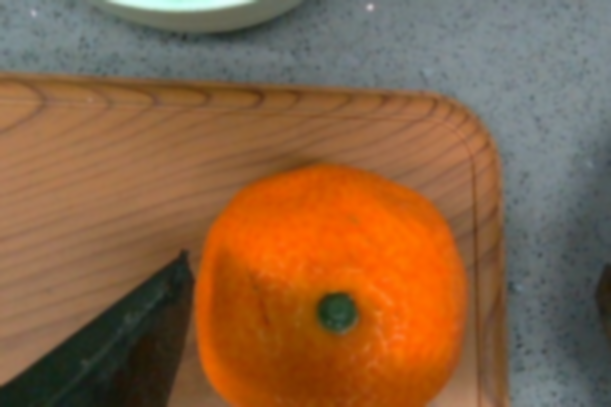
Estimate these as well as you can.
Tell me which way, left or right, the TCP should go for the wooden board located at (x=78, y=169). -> Left!
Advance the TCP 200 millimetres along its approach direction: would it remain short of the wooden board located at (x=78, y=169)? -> no
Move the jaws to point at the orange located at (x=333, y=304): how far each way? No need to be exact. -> 13 millimetres left and 5 millimetres down, roughly.
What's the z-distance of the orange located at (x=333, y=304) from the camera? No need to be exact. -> 102 millimetres.
